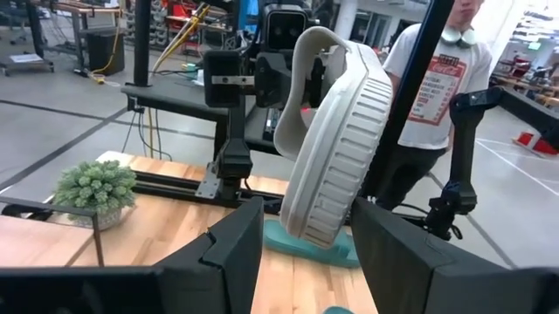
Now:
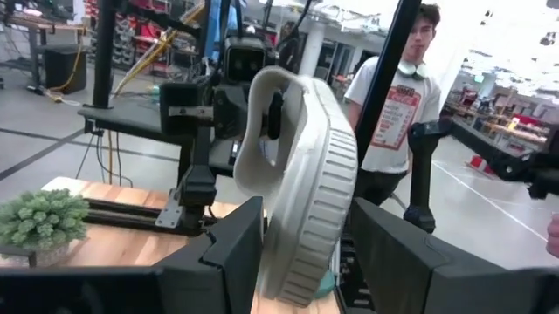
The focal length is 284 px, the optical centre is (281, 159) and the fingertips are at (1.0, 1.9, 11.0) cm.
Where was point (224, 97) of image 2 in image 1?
[265, 64]
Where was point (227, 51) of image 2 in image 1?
[267, 16]
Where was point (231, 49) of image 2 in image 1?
[271, 14]
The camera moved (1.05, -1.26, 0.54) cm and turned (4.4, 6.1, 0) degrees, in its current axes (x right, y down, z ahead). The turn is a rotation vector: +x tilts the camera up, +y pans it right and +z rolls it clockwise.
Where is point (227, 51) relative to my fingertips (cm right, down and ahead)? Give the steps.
Match in image 1: (267, 16)
Lens distortion: small
Without the rotation = (267, 16) rotated by (-4.4, -6.1, 0) degrees = (237, 41)
Parallax in x = 237 − 227 = 10 px
Pixels from centre = 237 − 281 = -44 px
Depth = (focal length × move right − pixels from centre × move ahead) ÷ parallax = (284 × 1.05 − (-44) × 0.54) ÷ 10 = (298.2 − (-23.76)) ÷ 10 = 321.96 ÷ 10 = 32.2 cm
Right of the camera ≈ -6.2 cm
Down from the camera ≈ -12.4 cm
Offset = (right, down, depth) − fingertips = (-6.2, -12.4, 32.2) − (1.0, 1.9, 11.0) = (-7.2, -14.3, 21.2) cm
Between the fingers? no
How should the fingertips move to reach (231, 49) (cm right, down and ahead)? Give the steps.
Match in image 1: (271, 14)
Lens distortion: small
Without the rotation = (271, 14) rotated by (-4.4, -6.1, 0) degrees = (241, 39)
Parallax in x = 241 − 231 = 10 px
Pixels from centre = 241 − 281 = -40 px
Depth = (focal length × move right − pixels from centre × move ahead) ÷ parallax = (284 × 1.05 − (-40) × 0.54) ÷ 10 = (298.2 − (-21.6)) ÷ 10 = 319.8 ÷ 10 = 32.0 cm
Right of the camera ≈ -5.8 cm
Down from the camera ≈ -12.5 cm
Offset = (right, down, depth) − fingertips = (-5.8, -12.5, 32.0) − (1.0, 1.9, 11.0) = (-6.8, -14.4, 21.0) cm
Between the fingers? no
